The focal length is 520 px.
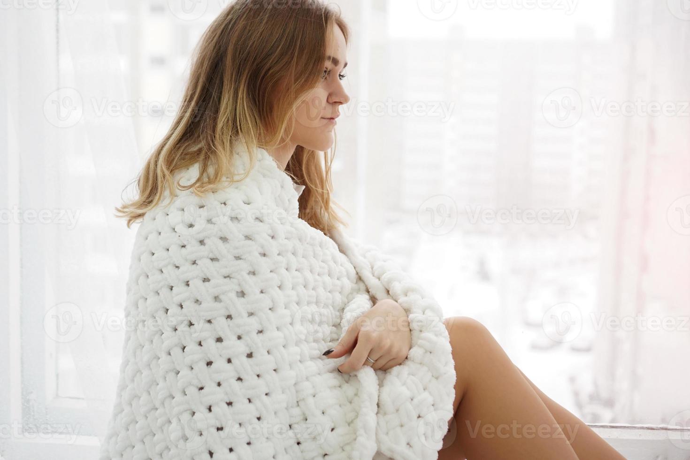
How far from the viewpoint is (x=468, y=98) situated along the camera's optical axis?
4.31ft

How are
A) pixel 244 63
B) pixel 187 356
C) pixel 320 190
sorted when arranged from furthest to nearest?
pixel 320 190, pixel 244 63, pixel 187 356

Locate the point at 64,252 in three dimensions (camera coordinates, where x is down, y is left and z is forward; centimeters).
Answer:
(6, 70, 130)

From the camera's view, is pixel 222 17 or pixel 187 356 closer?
pixel 187 356

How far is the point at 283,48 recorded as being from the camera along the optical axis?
3.06ft

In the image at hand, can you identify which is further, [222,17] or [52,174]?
[52,174]

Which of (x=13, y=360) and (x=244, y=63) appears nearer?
(x=244, y=63)

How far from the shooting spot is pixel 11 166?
4.33 feet

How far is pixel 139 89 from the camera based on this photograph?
1324mm

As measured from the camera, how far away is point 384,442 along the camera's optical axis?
2.59 ft

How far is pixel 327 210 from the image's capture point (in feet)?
3.89

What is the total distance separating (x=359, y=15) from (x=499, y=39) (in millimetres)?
357

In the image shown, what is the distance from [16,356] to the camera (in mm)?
1363

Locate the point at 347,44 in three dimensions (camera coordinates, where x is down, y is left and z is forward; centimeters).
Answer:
(-39, 0, 109)

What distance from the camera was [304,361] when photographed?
32.3 inches

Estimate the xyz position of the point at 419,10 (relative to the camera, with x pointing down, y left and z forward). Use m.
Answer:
(-0.56, -0.19, 1.31)

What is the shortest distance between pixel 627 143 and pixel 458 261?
0.51 meters

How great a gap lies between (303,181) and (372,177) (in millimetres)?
225

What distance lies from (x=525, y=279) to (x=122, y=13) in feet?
4.03

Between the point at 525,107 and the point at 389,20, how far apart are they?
0.41m

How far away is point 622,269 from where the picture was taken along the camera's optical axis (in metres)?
1.33

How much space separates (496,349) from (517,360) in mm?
507

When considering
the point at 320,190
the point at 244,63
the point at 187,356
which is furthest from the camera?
the point at 320,190
